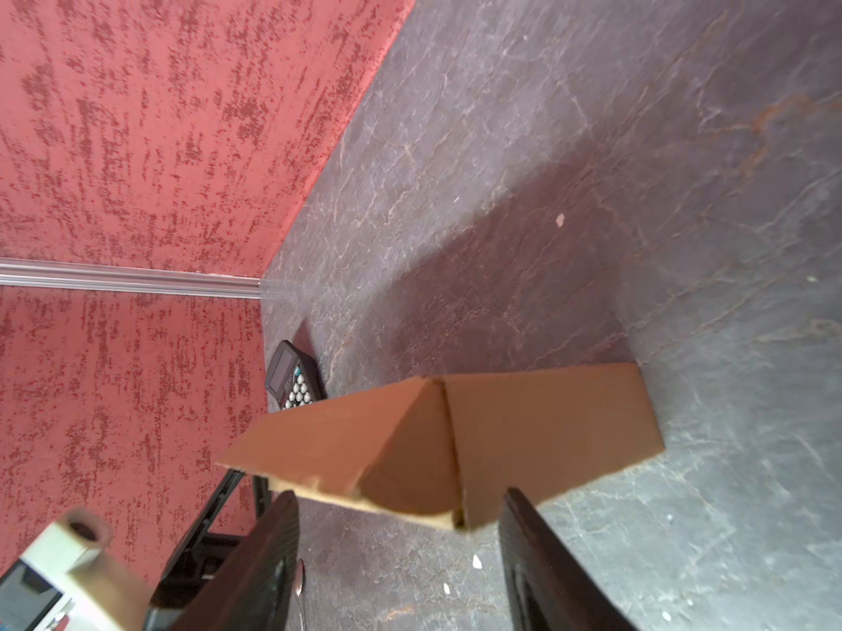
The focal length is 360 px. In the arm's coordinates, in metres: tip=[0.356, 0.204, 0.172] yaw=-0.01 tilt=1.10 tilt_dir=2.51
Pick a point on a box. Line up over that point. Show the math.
Box: pixel (420, 450)
Where the gripper would land: (411, 502)
Error right in the picture ≈ 0.001 m
Error up in the picture ≈ 0.013 m
Picture right, in the arm's axes = (cos(yaw), sin(yaw)) = (cos(-0.01), sin(-0.01)) = (1.000, -0.010)
Picture up, in the arm's axes = (-sin(yaw), cos(yaw)) = (0.010, 1.000)
Move = error right × picture right + error up × picture up = 0.001 × (1.000, -0.010) + 0.013 × (0.010, 1.000) = (0.001, 0.013) m
Target = tip + move = (0.356, 0.204) + (0.001, 0.013) = (0.357, 0.217) m
Length of the move = √(0.001² + 0.013²) = 0.013 m
Already lined up (within 0.02 m)? 0.013 < 0.02, so yes
